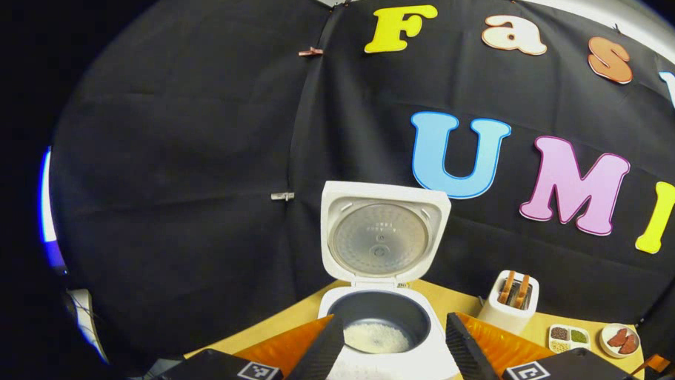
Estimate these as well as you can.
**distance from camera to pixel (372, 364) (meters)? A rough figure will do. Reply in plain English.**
Pixel (372, 364) has a depth from the camera of 0.24 m.

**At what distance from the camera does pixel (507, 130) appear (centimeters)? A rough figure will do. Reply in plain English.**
Pixel (507, 130) has a depth from the camera of 55 cm.

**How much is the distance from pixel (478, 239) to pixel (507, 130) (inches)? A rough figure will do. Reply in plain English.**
In the real scene, pixel (478, 239) and pixel (507, 130) are separated by 16 in, point to point.

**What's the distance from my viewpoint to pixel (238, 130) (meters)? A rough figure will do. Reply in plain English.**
From where the picture was taken, pixel (238, 130) is about 0.80 m away.

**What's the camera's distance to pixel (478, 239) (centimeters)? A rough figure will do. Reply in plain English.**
The depth of pixel (478, 239) is 63 cm.

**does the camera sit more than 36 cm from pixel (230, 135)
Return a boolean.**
true

